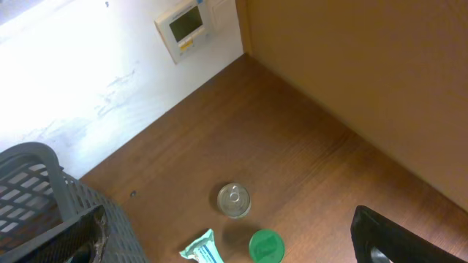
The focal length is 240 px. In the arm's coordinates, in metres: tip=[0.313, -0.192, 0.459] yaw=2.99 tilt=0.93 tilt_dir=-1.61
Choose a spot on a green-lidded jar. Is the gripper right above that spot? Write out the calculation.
Green-lidded jar: at (267, 248)
Spot straight below the gripper: (262, 249)
Error right in the picture ≈ 0.009 m
Error up in the picture ≈ 0.001 m
Picture right, in the arm's axes = (cos(yaw), sin(yaw)) = (cos(2.99), sin(2.99)) = (-0.989, 0.151)
Picture up, in the arm's axes = (-sin(yaw), cos(yaw)) = (-0.151, -0.989)
Move = error right × picture right + error up × picture up = 0.009 × (-0.989, 0.151) + 0.001 × (-0.151, -0.989) = (-0.009, 0.000) m
New position = tip + move = (0.313, -0.192) + (-0.009, 0.000) = (0.304, -0.192) m
Distance to move = √((-0.009)² + 0.000²) = 0.009 m
Lined up (within 0.02 m)? 0.009 < 0.02, so yes
